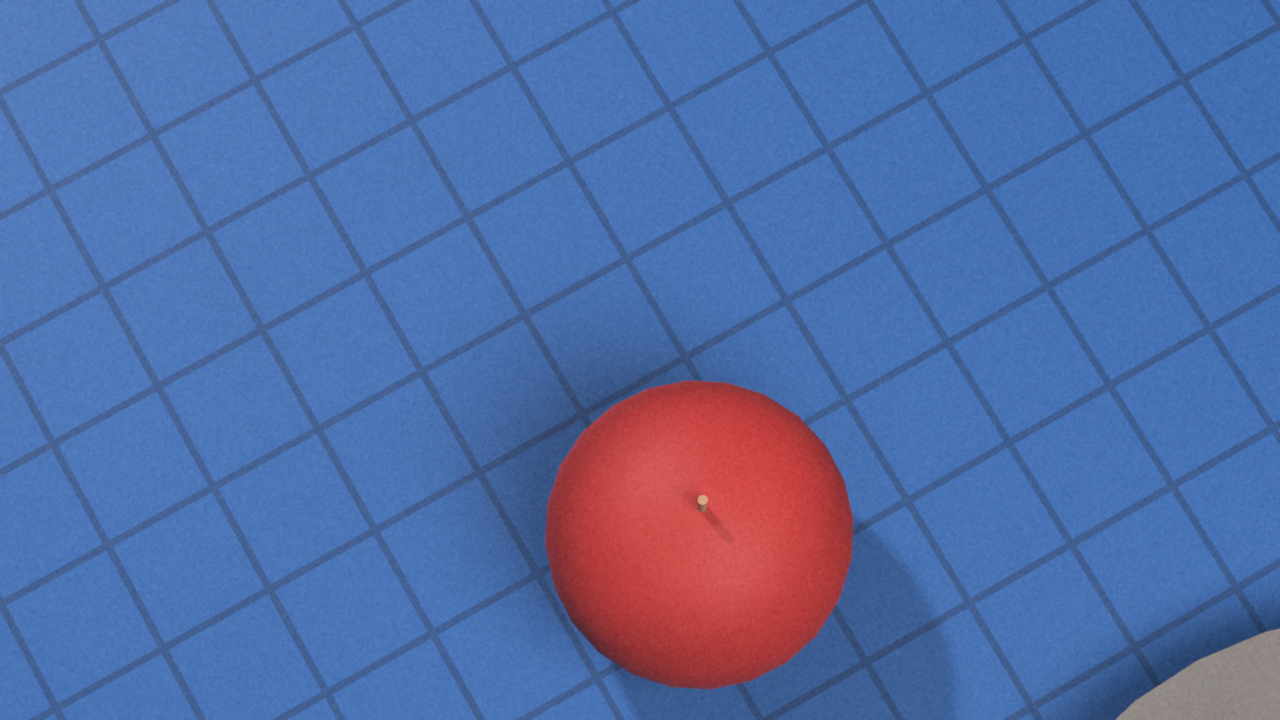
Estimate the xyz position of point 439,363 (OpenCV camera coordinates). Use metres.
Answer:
(-0.057, 0.001, 0.858)

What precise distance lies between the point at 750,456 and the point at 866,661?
9.1 cm

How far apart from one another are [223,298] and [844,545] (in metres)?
0.197

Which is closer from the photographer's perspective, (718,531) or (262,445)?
(718,531)

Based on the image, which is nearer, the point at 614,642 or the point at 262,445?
the point at 614,642

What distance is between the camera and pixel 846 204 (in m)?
0.870

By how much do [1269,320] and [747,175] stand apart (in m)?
0.154

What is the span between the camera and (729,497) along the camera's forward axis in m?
0.773

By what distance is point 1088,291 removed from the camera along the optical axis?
86.4 centimetres

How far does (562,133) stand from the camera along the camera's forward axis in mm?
874

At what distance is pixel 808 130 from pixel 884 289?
0.170ft

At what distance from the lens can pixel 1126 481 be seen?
0.851m

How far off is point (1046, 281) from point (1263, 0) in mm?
107

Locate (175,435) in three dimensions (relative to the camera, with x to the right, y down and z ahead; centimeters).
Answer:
(-13.1, 2.1, 85.4)

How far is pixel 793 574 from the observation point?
30.60 inches

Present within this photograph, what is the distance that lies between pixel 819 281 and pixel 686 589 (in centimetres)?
12.9

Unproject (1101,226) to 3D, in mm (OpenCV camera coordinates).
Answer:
(132, -38, 868)

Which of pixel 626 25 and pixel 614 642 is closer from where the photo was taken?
pixel 614 642

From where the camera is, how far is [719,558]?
0.770 m

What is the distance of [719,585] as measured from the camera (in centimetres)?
77.1

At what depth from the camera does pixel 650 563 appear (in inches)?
30.39
